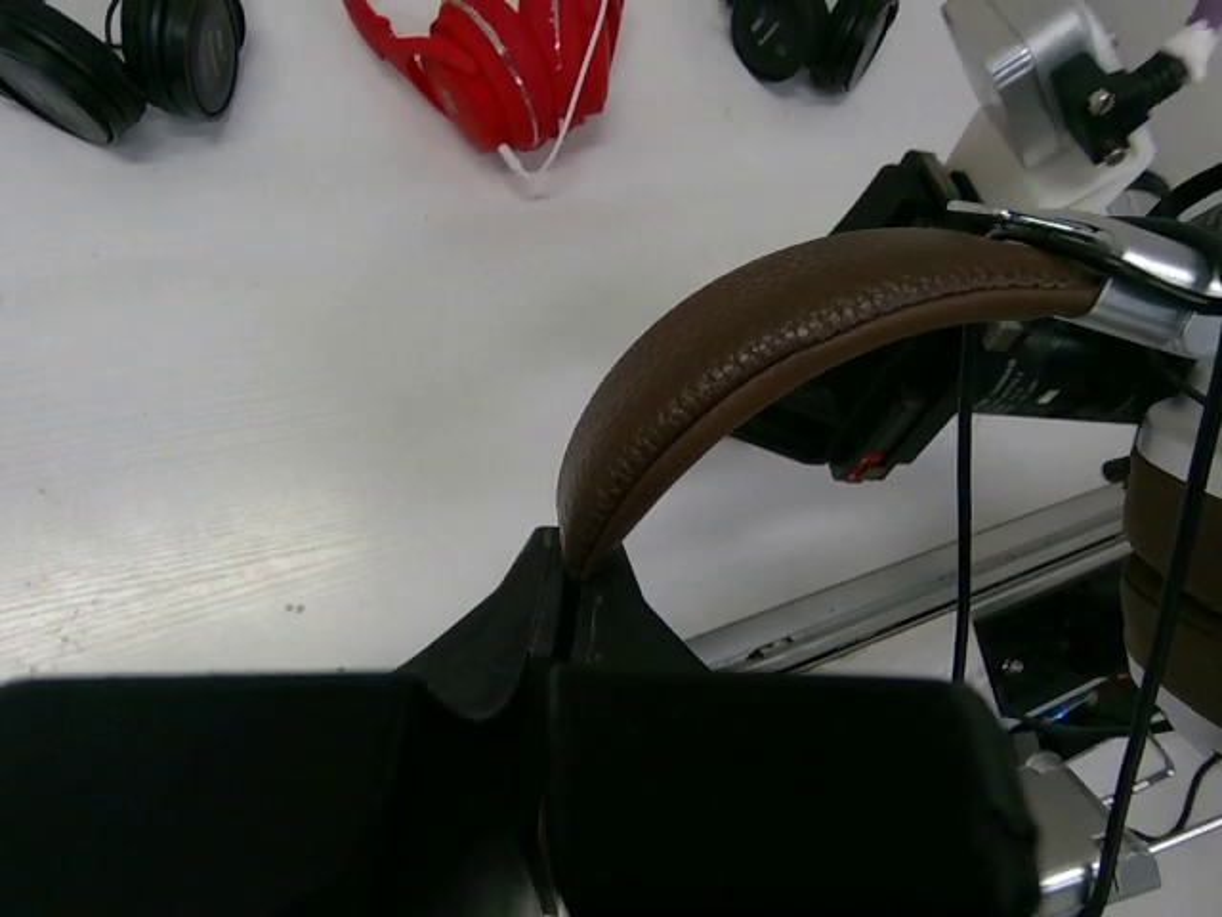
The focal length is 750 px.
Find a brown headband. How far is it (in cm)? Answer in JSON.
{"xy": [821, 304], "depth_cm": 9.9}
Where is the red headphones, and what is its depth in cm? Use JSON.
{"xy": [499, 67], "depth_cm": 40.5}
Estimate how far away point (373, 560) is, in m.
0.408
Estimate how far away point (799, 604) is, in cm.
48.9
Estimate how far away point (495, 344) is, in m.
0.451
